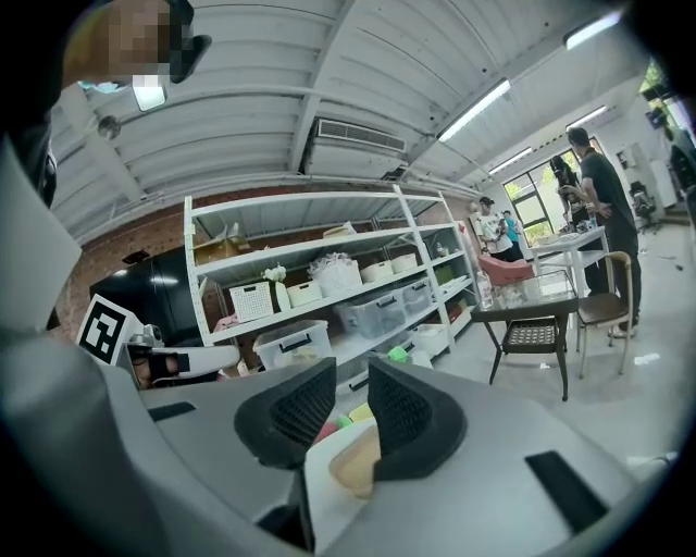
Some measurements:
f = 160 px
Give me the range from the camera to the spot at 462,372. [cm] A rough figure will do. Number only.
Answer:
118
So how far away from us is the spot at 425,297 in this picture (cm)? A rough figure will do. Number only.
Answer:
151
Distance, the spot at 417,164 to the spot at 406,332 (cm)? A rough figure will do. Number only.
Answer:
302
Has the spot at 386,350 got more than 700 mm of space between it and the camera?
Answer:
yes
